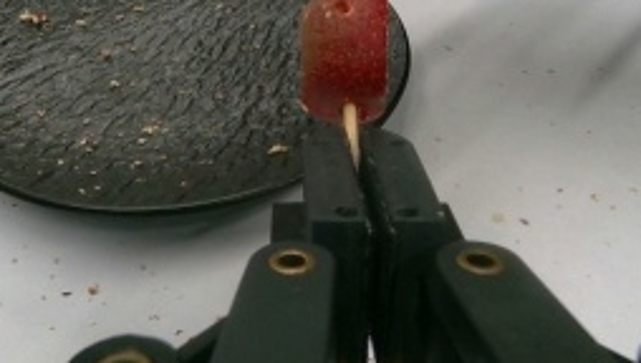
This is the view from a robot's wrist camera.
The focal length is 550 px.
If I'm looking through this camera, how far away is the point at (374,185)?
89 millimeters

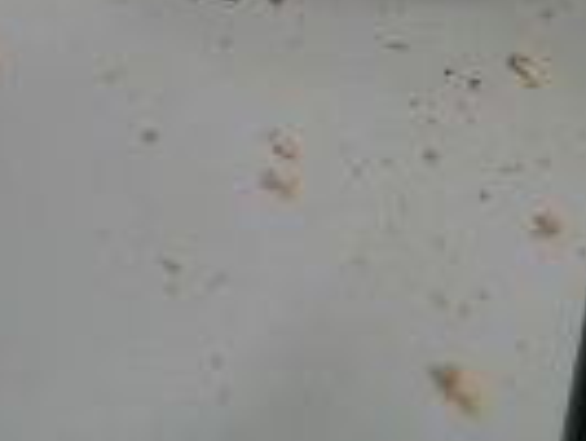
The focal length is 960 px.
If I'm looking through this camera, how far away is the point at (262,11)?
185 millimeters

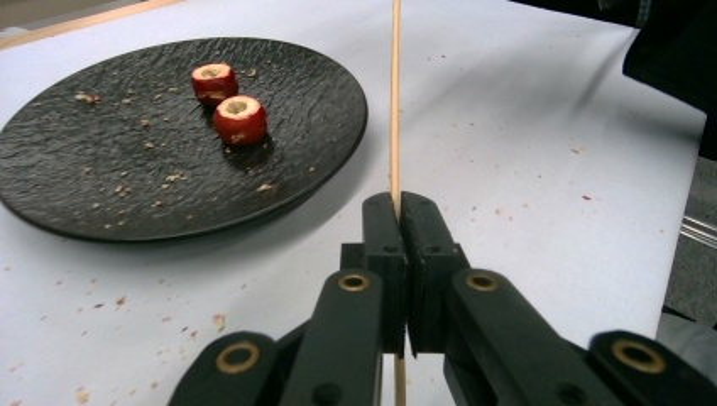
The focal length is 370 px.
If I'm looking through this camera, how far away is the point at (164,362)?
143 millimeters

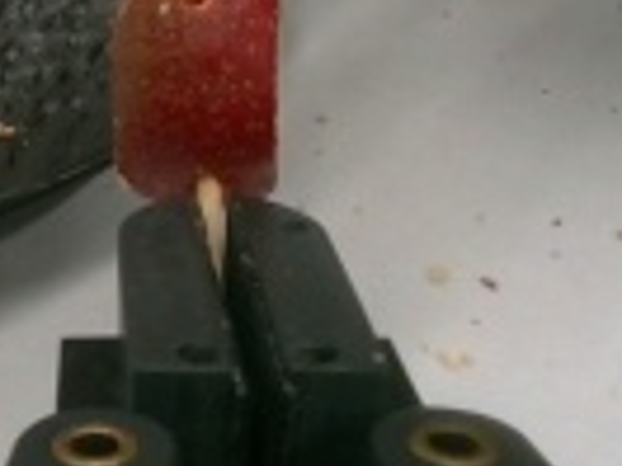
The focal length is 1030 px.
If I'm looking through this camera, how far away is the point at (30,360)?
170 millimeters

